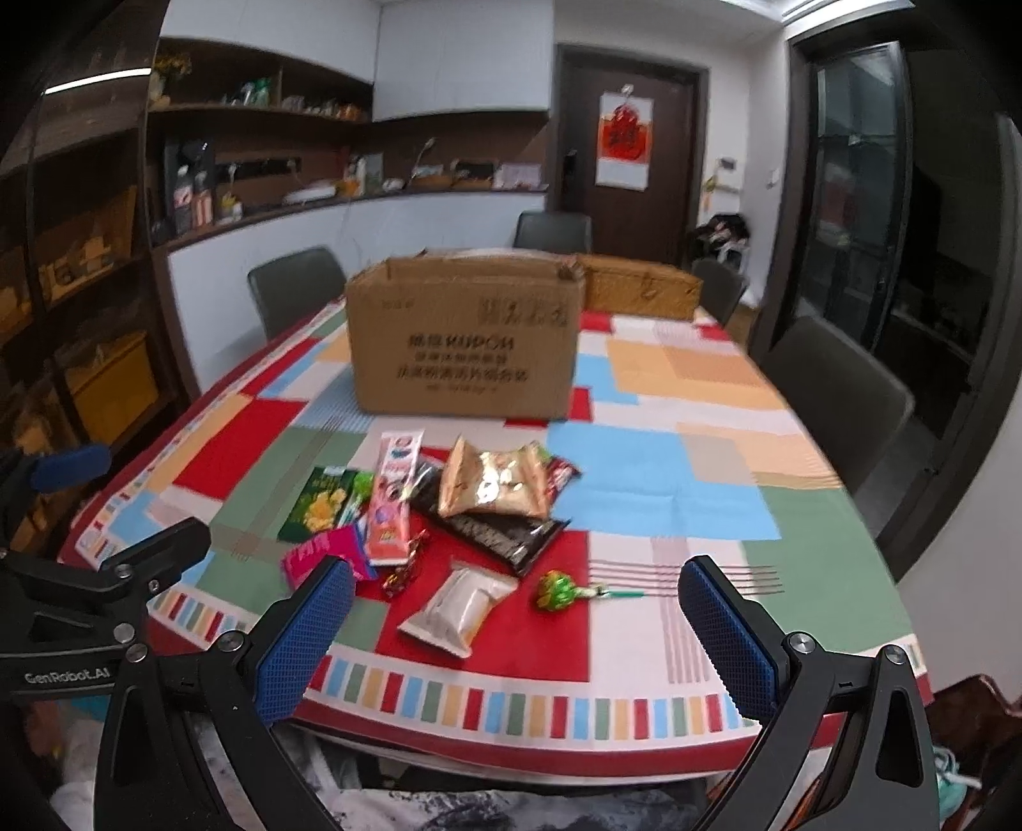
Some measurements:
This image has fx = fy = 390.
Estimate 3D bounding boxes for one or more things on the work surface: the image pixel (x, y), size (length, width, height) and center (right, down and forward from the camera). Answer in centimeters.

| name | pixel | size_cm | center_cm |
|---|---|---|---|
| white snack packet | [450, 621] | [6.3, 4.4, 2.8] | [-3.2, 12.0, 22.2] |
| green lollipop | [557, 590] | [7.1, 1.9, 2.5] | [5.2, 11.7, 23.5] |
| brown wrapped candy | [472, 479] | [7.9, 5.2, 5.3] | [-1.3, 5.7, 29.7] |

